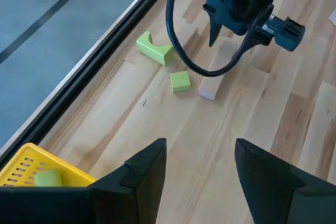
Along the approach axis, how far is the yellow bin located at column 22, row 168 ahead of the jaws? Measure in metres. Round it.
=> Estimated 0.12 m.
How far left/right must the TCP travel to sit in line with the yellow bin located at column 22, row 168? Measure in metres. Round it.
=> Should be 0.22 m to the left.
